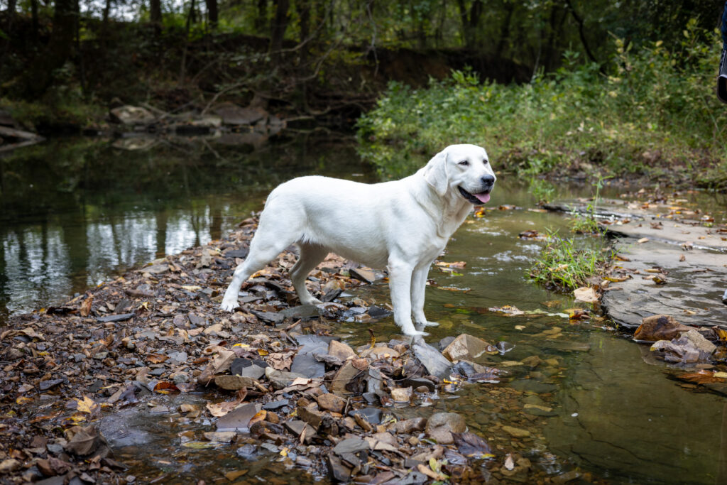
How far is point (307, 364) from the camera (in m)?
4.043
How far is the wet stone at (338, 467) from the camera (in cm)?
288.3
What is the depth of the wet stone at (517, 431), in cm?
334.1
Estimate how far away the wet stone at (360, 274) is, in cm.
664.8
